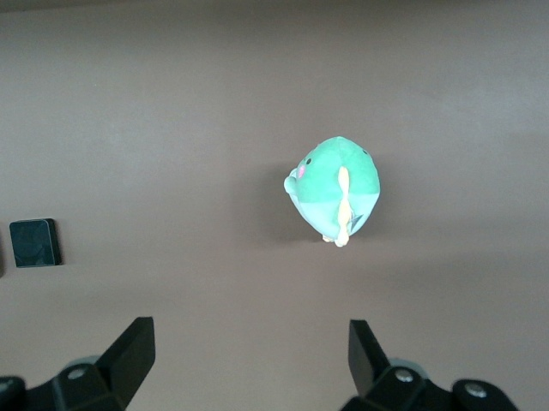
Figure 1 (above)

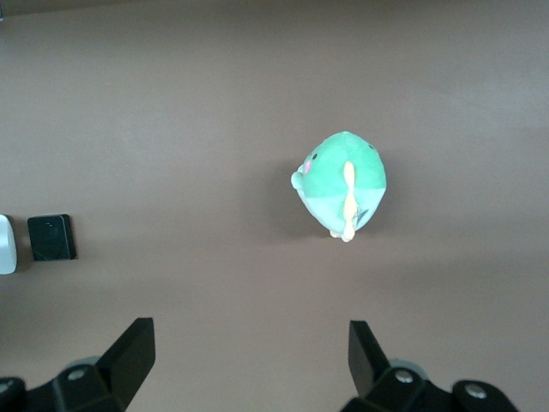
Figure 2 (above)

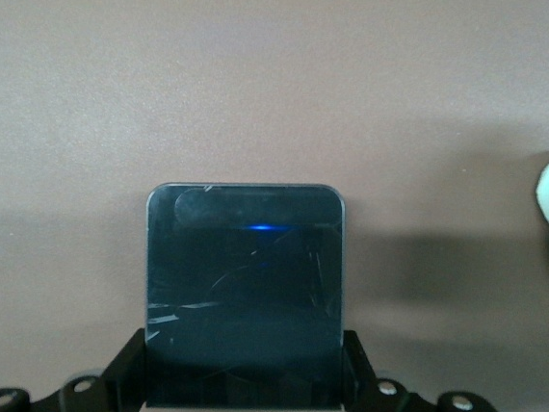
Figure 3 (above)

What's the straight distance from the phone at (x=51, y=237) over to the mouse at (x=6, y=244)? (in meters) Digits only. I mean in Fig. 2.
0.080
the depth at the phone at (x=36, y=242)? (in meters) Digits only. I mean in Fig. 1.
0.580
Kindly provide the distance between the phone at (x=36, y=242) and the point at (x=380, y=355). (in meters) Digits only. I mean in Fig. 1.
0.654
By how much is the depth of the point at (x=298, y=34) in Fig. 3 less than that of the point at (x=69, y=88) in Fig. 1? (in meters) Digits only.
0.395
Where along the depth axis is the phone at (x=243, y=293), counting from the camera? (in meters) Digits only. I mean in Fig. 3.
0.137
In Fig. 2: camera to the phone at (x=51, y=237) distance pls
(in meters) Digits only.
0.601
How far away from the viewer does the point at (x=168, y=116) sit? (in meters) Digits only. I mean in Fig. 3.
0.165
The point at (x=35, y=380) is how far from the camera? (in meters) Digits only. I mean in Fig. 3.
0.171
